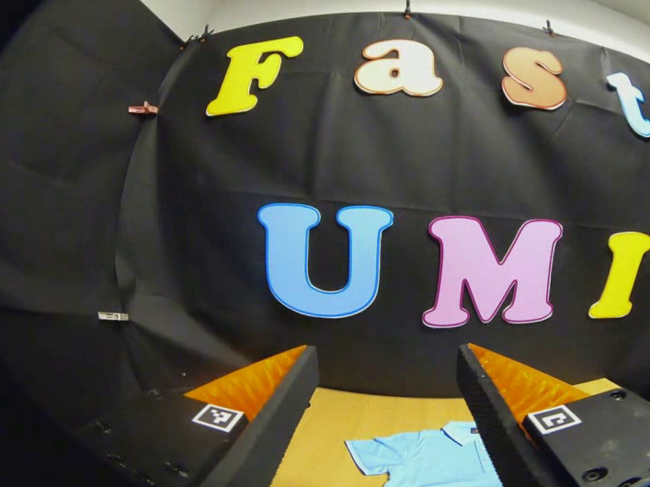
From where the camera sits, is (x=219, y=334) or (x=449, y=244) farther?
(x=219, y=334)

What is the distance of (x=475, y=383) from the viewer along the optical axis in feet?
0.334

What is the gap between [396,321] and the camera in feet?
2.237

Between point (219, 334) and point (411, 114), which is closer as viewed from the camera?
point (411, 114)

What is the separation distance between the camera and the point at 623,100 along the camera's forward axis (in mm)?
458

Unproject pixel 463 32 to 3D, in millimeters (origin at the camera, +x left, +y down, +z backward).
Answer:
(-391, -752, -615)

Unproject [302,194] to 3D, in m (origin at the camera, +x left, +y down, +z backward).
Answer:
(0.059, -0.135, -0.713)

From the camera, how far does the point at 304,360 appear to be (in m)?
0.139

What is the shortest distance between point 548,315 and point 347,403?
24.79 inches

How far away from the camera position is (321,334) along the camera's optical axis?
0.733 m

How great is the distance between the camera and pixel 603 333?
0.534 meters

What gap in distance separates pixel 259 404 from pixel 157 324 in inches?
33.81

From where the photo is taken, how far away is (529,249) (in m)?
0.588

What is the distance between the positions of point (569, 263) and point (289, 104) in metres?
0.900

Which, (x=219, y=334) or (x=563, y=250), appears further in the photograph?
(x=219, y=334)

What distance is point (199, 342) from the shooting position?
0.807 m

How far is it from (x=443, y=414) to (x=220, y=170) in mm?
984

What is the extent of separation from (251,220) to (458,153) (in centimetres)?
55.4

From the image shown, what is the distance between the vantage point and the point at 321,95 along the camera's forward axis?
0.700m

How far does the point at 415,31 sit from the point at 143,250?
1133mm

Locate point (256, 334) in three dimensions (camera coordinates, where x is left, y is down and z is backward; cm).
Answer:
(20.0, 28.6, -77.7)
